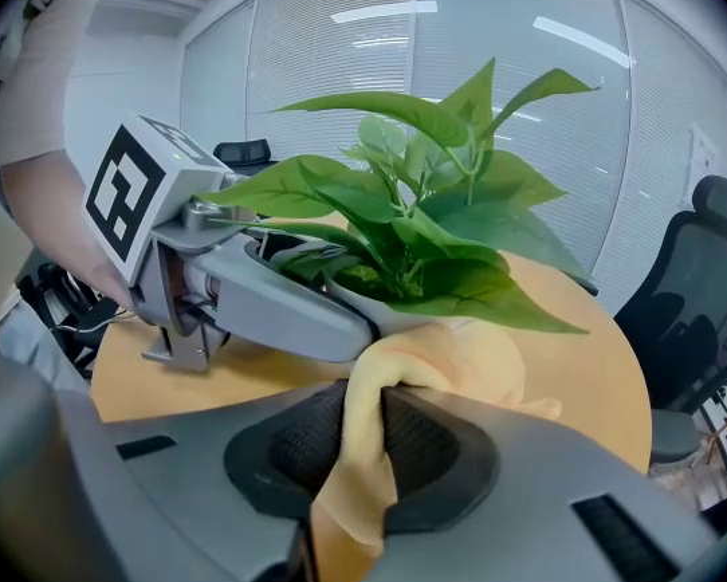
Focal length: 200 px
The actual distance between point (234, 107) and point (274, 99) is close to 406 mm.
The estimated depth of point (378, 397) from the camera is 98 mm.
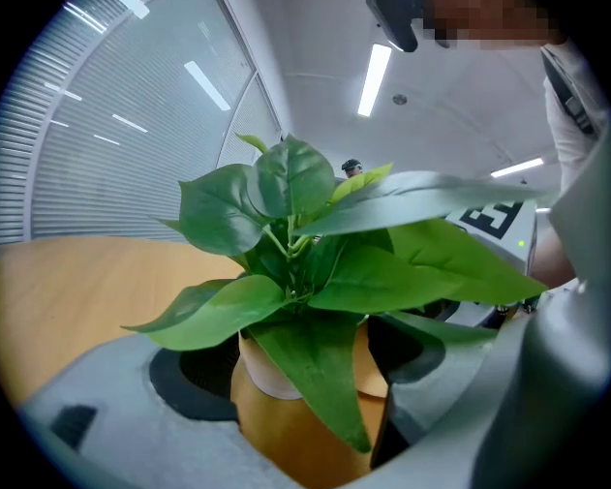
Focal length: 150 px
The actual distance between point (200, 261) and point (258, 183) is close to 396 mm.
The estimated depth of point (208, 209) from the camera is 92 mm.
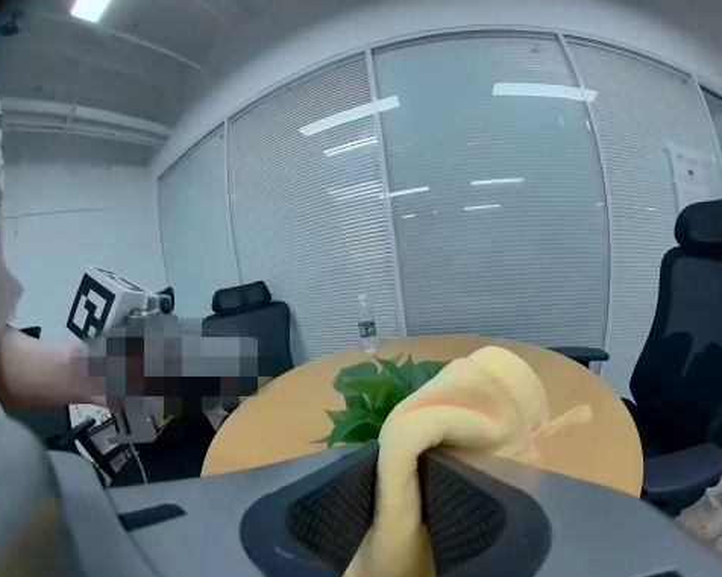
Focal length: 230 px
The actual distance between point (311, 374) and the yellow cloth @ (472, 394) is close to 765 mm.
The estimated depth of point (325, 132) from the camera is 1220 mm.
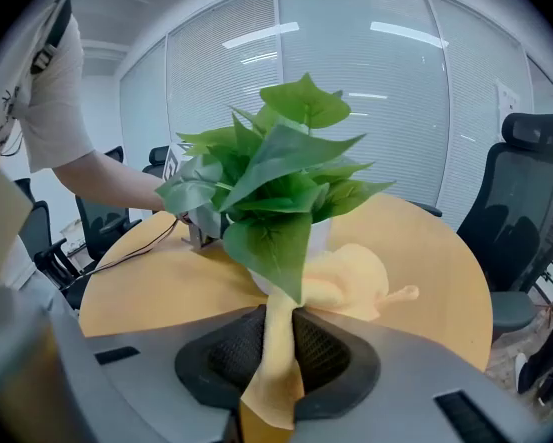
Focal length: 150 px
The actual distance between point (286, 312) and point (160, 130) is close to 1835 mm.
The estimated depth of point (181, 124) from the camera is 1079 mm.
